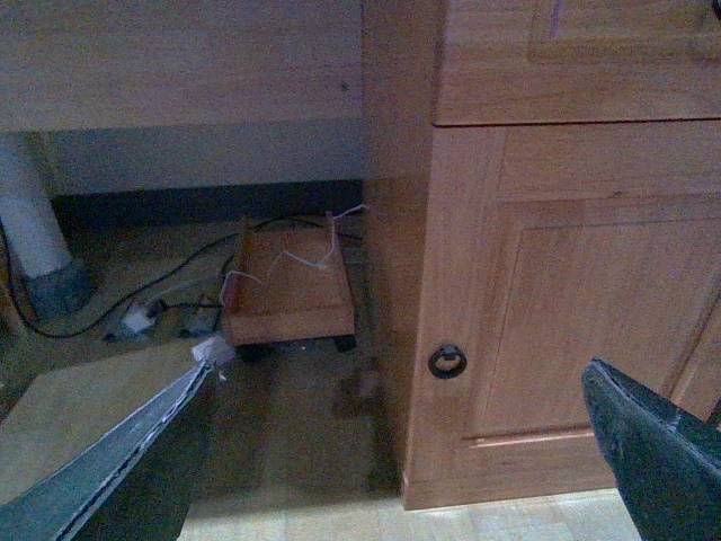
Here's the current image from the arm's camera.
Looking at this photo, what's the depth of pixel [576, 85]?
Maybe 32.4 centimeters.
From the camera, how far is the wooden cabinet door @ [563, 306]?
43.6 centimeters.
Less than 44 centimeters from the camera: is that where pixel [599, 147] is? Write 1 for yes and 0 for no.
1
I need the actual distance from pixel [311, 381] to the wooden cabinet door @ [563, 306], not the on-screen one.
approx 56.6 centimeters
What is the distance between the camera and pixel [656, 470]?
It's about 7.9 centimeters away.
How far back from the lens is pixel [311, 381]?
About 88.5 centimeters from the camera.
